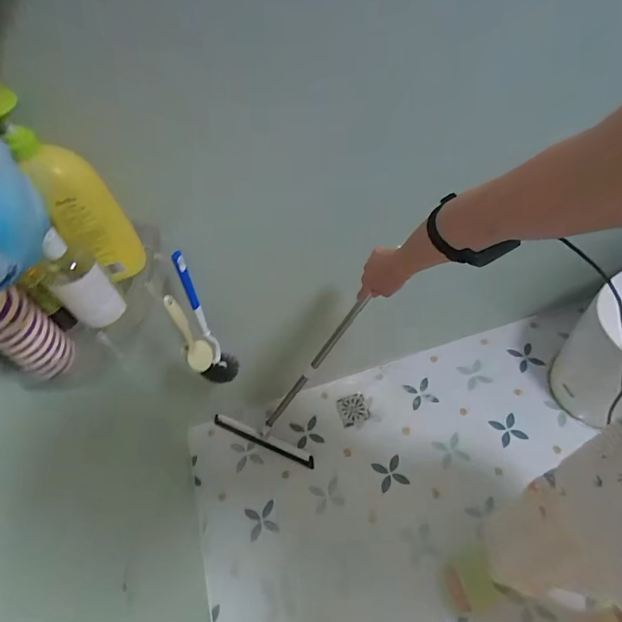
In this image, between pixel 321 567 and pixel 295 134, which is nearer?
pixel 295 134

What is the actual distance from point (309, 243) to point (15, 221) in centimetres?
42.5

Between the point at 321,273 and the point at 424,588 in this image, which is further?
the point at 424,588

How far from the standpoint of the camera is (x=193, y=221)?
2.055ft

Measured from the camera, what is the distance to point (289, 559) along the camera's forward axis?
104.8 cm

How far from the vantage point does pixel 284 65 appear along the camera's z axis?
1.149ft

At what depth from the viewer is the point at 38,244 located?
1.087ft

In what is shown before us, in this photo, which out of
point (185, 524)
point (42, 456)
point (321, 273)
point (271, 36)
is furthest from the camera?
point (185, 524)

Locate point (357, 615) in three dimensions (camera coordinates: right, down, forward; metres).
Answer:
(0.117, 0.764, 0.992)

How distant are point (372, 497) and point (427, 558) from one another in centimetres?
19.9

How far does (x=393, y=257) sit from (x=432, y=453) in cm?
79.3

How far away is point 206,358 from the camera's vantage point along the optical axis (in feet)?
2.531

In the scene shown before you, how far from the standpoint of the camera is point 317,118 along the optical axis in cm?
43.6

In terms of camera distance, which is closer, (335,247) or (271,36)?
(271,36)

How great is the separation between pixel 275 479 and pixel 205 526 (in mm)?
225

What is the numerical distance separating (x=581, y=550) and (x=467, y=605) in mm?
659

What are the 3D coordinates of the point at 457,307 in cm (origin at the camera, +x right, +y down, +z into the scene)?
(47.4, -1.0, 127.9)

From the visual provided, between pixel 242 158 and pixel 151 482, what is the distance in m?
0.992

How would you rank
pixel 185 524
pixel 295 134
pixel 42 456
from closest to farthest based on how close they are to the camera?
1. pixel 295 134
2. pixel 42 456
3. pixel 185 524

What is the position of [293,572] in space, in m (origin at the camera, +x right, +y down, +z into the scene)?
(-0.047, 0.684, 1.033)

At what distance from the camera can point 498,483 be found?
111.5 cm

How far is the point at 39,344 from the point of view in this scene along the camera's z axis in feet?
1.654

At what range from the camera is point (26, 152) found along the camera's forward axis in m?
0.446
